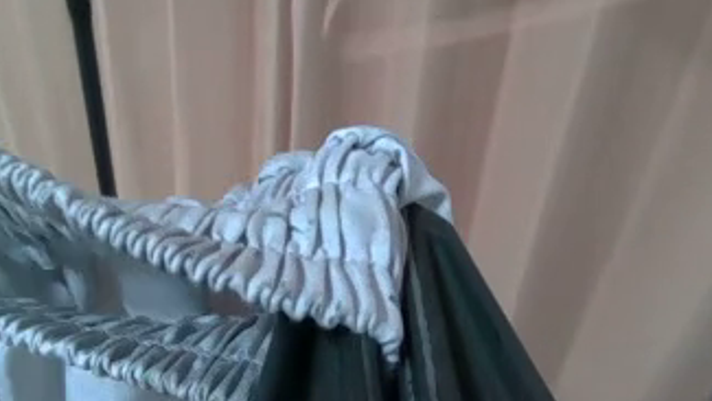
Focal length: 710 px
> How far off is the point at column 702, row 16 from whoever took this picture? Don't use digits.
seventy-two centimetres
> How far off is the point at column 706, row 49 from whoever took this picture? Don't use digits.
seventy-three centimetres
> How far off is the point at column 546, row 147 from whoever took this picture? Don't use digits.
eighty-six centimetres
> How far off is the point at column 570, row 7 from whoever took this picture? Don't use digits.
seventy-six centimetres
> How far off is the point at column 629, row 29 from whoever took this picture? Don't use digits.
seventy-five centimetres
> How far off is the point at column 150, row 117 from whoever took this picture? Don't use digits.
one hundred ten centimetres
